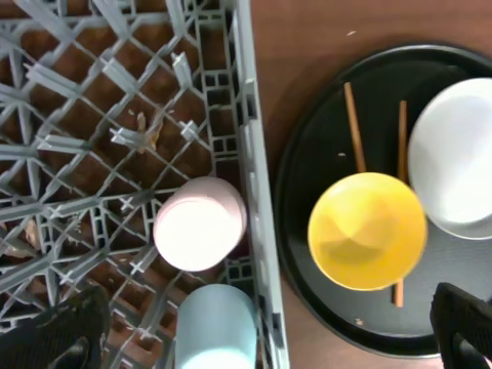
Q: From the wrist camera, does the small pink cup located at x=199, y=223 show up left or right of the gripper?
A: left
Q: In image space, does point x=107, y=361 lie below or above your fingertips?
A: Below
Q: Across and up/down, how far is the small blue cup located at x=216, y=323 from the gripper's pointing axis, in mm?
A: 44 left, then 140 down
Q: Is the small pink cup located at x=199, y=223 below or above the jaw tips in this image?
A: Above
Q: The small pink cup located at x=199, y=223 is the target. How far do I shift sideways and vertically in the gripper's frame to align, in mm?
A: 53 left, then 58 down
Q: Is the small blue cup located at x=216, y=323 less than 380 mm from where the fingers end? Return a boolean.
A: True
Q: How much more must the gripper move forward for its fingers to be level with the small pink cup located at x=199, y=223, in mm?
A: 132
